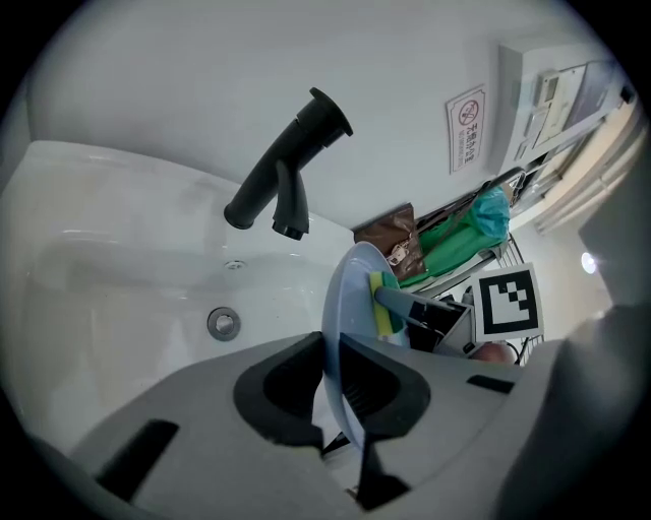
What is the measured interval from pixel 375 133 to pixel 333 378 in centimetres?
34.4

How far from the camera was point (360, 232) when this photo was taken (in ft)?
1.68

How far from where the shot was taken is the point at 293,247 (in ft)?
0.91

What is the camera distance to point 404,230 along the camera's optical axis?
0.48 meters

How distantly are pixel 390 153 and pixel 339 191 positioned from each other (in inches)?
5.44

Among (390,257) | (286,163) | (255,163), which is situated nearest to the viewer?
(286,163)

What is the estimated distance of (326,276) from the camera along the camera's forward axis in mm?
378

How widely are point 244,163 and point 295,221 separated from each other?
0.20m

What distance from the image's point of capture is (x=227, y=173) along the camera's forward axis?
8.52 inches

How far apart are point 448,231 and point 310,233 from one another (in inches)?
22.40

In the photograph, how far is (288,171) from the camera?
0.12 metres

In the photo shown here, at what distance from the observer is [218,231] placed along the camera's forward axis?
0.589 feet

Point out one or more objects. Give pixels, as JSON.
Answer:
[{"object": "pale blue plate", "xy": [348, 296]}]

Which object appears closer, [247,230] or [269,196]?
[269,196]

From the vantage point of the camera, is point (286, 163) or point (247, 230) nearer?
point (286, 163)

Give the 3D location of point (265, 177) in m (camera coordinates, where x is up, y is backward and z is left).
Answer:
(0.087, -0.145, 0.062)

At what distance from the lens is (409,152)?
0.886ft

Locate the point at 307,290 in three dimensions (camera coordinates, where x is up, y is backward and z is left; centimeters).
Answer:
(-8.2, -39.1, 4.4)
